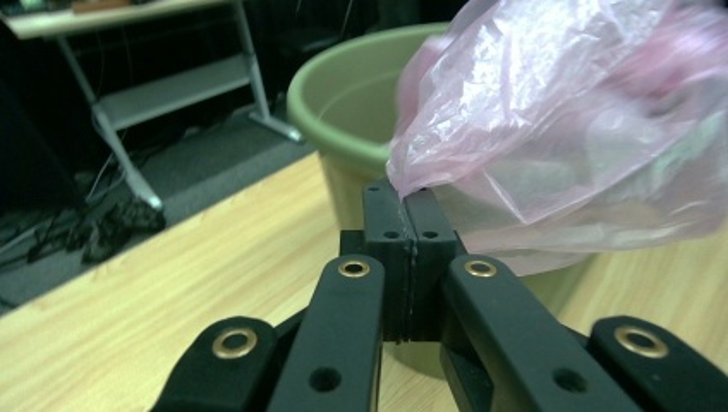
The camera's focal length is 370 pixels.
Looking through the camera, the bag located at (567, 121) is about 4 inches away.
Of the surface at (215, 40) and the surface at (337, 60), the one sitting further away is the surface at (215, 40).
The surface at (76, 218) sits 59 inches from the camera.
